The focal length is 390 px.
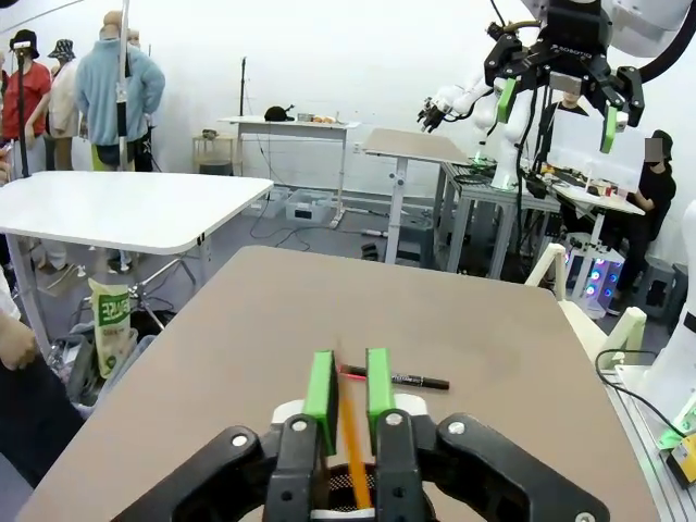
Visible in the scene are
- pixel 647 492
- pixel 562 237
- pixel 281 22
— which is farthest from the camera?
pixel 281 22

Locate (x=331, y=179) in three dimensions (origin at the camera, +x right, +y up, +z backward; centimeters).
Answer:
(-18.5, 91.1, -401.9)

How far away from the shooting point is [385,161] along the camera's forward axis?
3.922 metres

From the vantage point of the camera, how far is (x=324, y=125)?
312.6cm

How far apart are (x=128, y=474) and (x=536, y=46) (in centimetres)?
55.1

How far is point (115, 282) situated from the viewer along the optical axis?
234.6cm

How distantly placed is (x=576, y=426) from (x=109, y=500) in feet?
1.613

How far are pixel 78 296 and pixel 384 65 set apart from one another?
3.275m

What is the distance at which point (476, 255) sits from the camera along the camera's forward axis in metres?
2.694

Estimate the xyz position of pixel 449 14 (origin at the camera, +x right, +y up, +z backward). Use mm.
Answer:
(964, 2429, -3165)

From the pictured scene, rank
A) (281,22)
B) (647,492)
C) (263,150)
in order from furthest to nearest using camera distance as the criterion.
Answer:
(263,150) → (281,22) → (647,492)

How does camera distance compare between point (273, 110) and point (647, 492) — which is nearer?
point (647, 492)

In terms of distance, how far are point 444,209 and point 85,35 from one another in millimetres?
4426

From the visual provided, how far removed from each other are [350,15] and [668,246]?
143.57 inches

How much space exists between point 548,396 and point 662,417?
0.336 metres

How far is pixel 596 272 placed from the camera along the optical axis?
2.513 m

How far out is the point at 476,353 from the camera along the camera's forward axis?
1.656ft

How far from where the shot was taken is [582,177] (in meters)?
2.117

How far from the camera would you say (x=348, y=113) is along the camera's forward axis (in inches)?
146.36

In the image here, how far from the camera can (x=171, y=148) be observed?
13.207 feet

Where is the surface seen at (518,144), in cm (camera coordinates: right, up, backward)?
(95.9, 70.3, -203.0)

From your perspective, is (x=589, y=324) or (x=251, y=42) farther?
(x=251, y=42)

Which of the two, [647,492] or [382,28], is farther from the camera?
[382,28]
